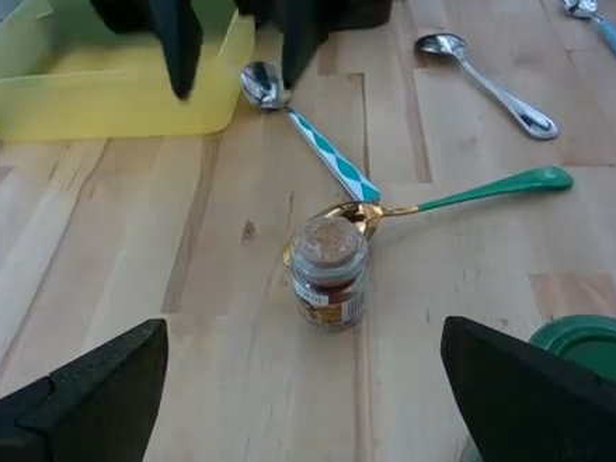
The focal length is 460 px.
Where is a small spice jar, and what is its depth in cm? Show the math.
Position in the image: (327, 243)
Edges: (292, 273), (365, 273)
Apparent size = 365 − 292 = 73 px
Physical size ≈ 3.7 cm
Depth = focal length × physical size / apparent size = 460 × 3.7 / 73 = 23.3 cm
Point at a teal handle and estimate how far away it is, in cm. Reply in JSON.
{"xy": [546, 177], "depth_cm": 29.4}
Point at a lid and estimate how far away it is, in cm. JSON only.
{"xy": [608, 344], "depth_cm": 12.3}
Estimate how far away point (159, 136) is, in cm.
40.2
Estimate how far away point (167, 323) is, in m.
0.277
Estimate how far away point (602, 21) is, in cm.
40.8
